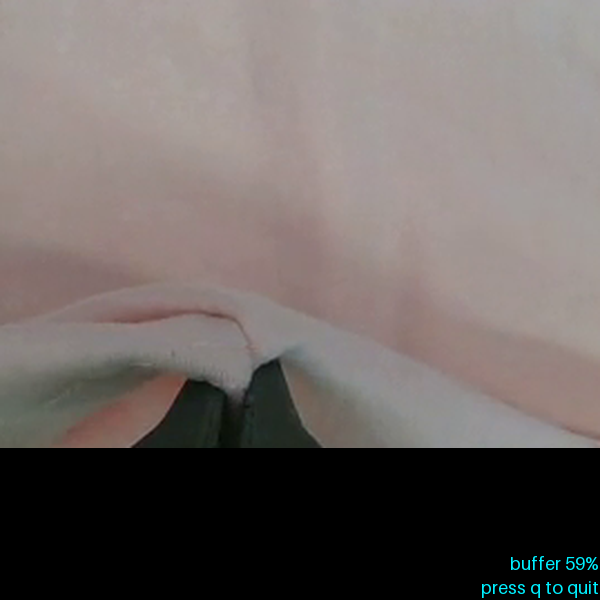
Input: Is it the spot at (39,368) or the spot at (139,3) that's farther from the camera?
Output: spot at (139,3)
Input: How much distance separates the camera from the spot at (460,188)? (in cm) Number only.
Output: 24.7
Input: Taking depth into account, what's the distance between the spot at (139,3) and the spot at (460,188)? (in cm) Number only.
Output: 10.1
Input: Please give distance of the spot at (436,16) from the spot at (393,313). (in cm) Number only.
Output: 8.3
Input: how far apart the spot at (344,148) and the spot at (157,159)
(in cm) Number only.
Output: 5.1
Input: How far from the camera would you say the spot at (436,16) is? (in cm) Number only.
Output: 24.5
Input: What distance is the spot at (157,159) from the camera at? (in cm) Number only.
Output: 23.4
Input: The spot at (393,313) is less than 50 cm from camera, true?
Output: Yes.
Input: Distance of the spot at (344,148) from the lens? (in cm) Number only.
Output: 24.2
